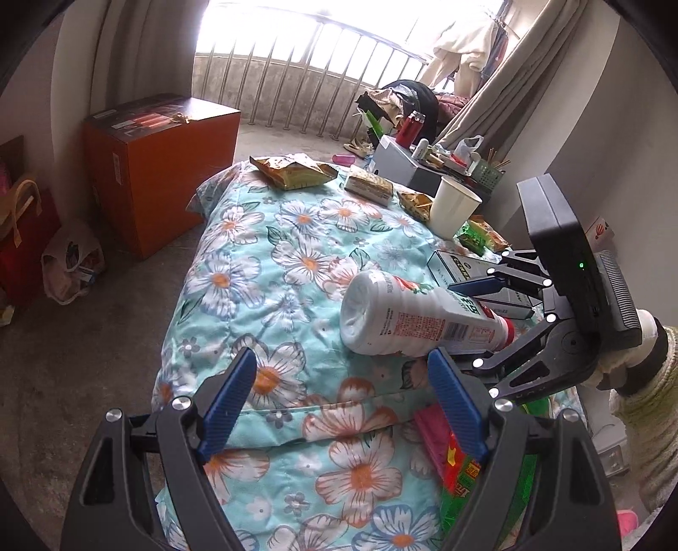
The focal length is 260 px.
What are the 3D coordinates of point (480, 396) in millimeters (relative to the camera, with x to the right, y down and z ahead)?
(51, 40, 78)

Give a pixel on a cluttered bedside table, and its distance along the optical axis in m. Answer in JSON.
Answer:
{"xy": [407, 165], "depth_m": 0.968}

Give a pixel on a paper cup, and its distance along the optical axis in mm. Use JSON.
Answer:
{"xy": [454, 207], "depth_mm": 343}

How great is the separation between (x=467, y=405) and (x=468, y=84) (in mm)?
2153

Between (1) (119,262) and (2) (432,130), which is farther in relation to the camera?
(2) (432,130)

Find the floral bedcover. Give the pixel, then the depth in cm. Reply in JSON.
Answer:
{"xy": [274, 272], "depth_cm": 22.3}

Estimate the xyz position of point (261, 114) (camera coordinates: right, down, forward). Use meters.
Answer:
(-0.595, -1.298, 1.612)

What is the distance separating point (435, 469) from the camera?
16.2 cm

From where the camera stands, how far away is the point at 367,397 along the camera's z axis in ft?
0.602

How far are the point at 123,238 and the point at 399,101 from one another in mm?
1465

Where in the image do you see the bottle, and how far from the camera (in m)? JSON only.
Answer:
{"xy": [407, 318], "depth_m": 0.170}

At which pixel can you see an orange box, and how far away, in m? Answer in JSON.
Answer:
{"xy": [156, 169], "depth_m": 0.529}

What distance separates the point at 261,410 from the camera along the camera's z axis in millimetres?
151

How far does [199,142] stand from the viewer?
0.614m

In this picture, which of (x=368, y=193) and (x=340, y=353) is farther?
(x=368, y=193)

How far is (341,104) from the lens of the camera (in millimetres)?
1696

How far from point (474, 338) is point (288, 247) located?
19.3 cm

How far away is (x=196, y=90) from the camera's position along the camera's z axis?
4.170 feet

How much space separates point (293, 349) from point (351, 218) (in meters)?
0.183

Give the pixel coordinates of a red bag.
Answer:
(22, 237)

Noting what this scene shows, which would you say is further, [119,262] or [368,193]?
[119,262]

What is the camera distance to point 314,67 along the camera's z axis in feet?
4.574

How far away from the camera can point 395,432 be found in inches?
6.92
